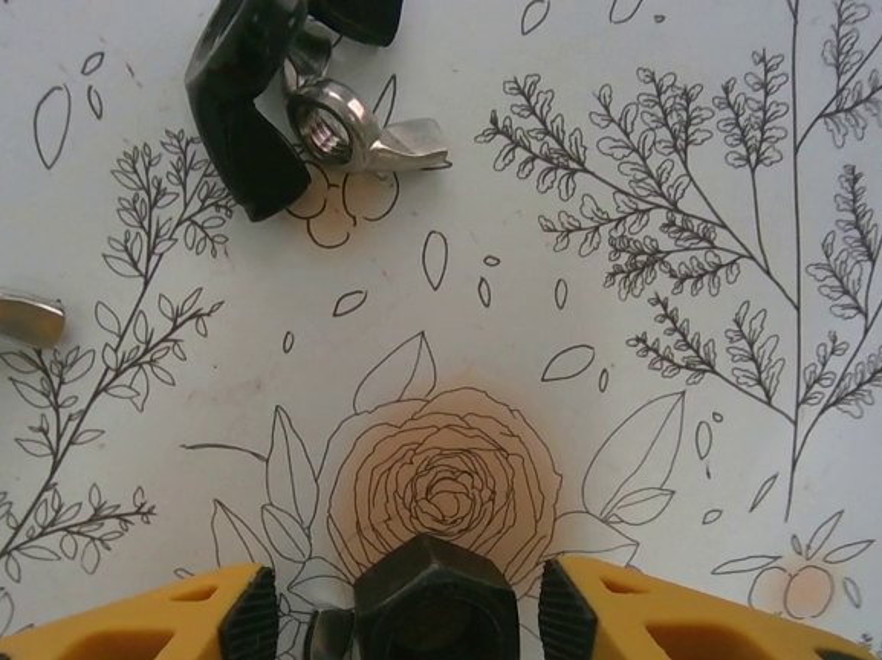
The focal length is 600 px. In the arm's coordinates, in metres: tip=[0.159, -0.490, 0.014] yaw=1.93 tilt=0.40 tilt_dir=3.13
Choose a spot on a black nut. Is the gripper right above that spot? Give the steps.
Black nut: pixel (431, 633)
Going straight down, the gripper lands at: (409, 590)
Offset right in the image ≈ 0.004 m
Offset up in the image ≈ -0.009 m
Image right, in the arm's axes = (cos(yaw), sin(yaw)) = (cos(1.93), sin(1.93)) = (-0.352, 0.936)
Image up, in the arm's axes = (-sin(yaw), cos(yaw)) = (-0.936, -0.352)
Move = offset right · image right + offset up · image up = 0.004 · (-0.352, 0.936) + (-0.009) · (-0.936, -0.352) = (0.007, 0.007) m
Goal = tip + move = (0.159, -0.490) + (0.007, 0.007) = (0.166, -0.483) m
Length of the move = √(0.007² + 0.007²) = 0.010 m
Lined up (within 0.02 m)? 0.010 < 0.02, so yes
